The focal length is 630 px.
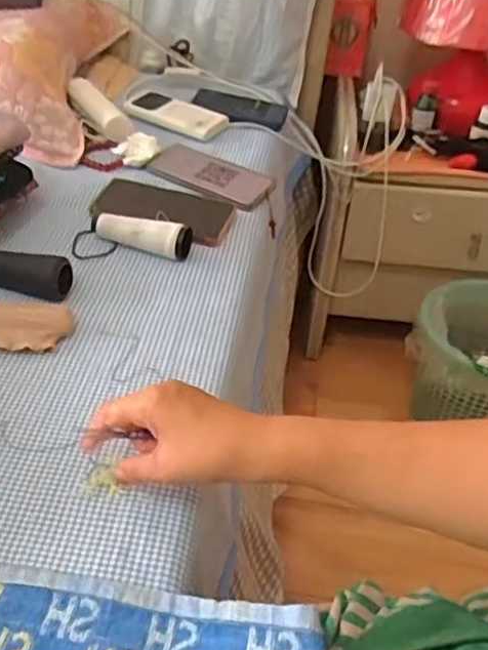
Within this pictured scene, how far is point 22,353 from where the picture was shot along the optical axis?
0.56m

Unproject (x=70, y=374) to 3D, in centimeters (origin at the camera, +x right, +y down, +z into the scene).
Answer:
(-15.6, 4.5, 55.3)

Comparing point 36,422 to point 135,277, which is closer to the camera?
point 36,422

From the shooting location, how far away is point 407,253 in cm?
115.6

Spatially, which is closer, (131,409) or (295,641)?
(295,641)

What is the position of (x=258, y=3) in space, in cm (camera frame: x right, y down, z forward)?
(2.0, -52.0, 106.7)

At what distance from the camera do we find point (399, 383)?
4.416 ft

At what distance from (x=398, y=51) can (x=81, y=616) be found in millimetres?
1310

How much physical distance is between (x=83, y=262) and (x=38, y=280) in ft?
0.23

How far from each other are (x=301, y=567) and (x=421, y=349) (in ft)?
1.34

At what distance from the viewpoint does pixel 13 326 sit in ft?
1.88

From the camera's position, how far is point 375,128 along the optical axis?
1.16 m

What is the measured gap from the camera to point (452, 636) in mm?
382

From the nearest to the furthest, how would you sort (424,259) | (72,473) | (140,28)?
1. (72,473)
2. (140,28)
3. (424,259)

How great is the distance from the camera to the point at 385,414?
1295 millimetres

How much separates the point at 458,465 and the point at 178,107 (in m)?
0.70

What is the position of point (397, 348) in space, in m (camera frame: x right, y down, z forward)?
(0.323, 0.052, 1.389)

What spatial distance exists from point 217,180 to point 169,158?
7.8cm

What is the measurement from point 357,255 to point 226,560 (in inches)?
28.99

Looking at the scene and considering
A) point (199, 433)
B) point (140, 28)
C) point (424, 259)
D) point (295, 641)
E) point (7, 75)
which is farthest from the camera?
point (424, 259)

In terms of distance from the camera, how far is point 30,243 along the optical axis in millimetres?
714

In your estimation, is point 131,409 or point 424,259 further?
point 424,259

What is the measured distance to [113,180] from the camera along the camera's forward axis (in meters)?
0.80
